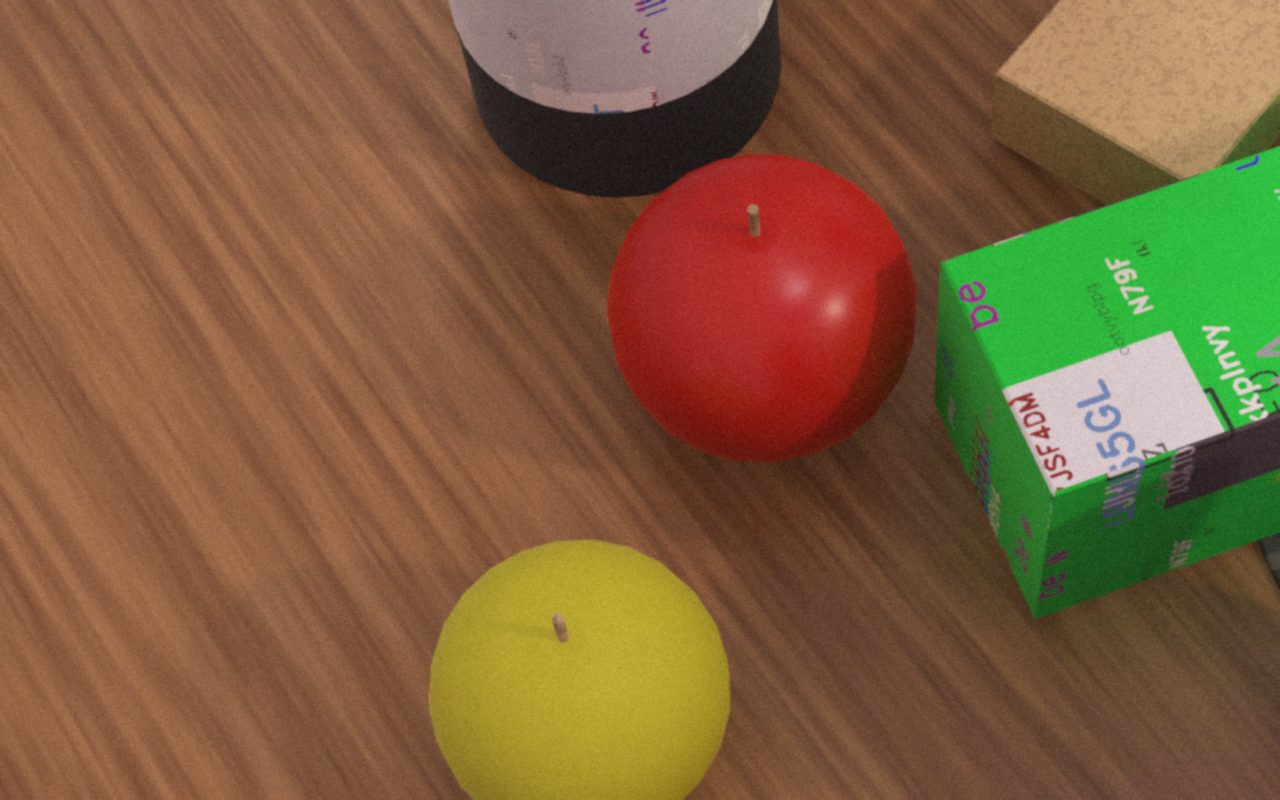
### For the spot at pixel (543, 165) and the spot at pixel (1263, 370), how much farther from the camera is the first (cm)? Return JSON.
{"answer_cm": 12.0}

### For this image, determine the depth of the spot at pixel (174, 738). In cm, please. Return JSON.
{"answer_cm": 57.1}

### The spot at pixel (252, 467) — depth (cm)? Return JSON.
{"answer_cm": 60.6}

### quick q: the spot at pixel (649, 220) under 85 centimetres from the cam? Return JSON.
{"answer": true}

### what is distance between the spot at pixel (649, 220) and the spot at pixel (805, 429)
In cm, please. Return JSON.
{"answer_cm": 6.3}

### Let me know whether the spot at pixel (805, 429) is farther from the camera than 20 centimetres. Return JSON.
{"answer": true}

